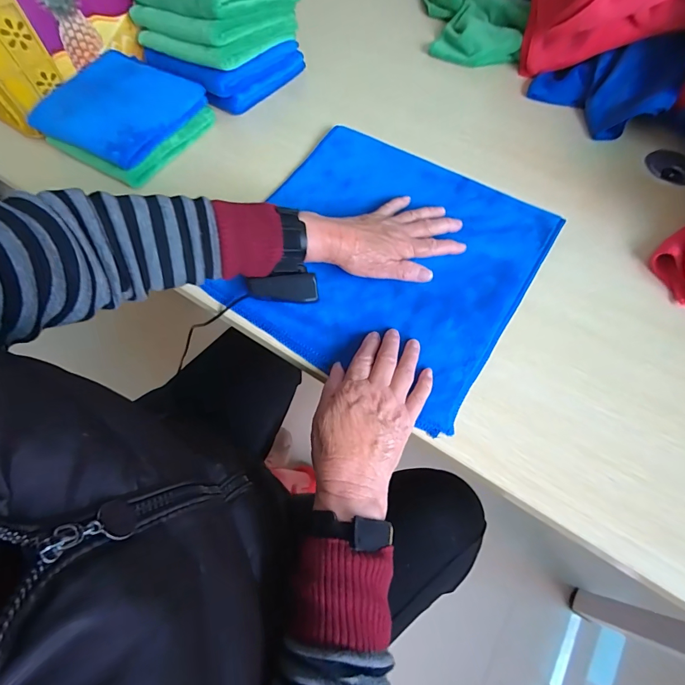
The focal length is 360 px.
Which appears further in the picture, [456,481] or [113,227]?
[456,481]

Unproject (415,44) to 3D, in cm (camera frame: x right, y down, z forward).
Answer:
(13.4, -54.2, 65.8)

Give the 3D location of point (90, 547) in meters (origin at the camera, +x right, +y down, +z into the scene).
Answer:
(-0.096, 0.078, 0.138)

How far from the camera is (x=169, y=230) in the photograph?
0.30 m

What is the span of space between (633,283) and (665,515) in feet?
0.81

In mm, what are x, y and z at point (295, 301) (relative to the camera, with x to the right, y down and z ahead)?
(-49, -42, 378)

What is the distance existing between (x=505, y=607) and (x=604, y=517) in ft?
3.00

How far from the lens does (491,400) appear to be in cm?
35.4

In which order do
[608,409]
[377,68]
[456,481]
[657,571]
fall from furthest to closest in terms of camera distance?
[377,68] → [456,481] → [608,409] → [657,571]

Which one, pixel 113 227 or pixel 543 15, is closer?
pixel 113 227

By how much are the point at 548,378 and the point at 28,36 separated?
0.76 m

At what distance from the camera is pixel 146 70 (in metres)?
0.52

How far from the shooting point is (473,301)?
396 mm

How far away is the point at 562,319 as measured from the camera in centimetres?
39.6

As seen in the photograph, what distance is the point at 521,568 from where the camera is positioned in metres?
1.02

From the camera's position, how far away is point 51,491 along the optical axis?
13.8 centimetres

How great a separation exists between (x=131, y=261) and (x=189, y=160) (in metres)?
0.29

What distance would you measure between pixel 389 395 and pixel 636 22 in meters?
0.63

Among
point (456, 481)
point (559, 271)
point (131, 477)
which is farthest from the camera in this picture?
point (456, 481)

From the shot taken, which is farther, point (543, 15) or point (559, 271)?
point (543, 15)

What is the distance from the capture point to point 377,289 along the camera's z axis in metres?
0.40

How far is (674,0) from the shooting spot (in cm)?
46.5

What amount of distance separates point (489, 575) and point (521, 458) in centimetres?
95.9
